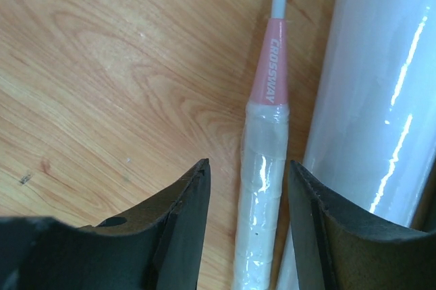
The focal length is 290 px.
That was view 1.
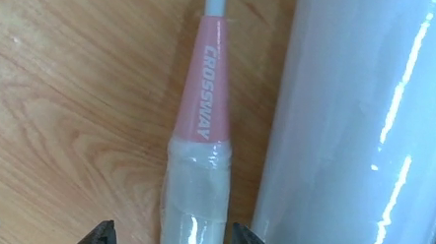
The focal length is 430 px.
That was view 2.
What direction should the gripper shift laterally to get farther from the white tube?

left

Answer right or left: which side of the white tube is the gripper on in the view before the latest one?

left

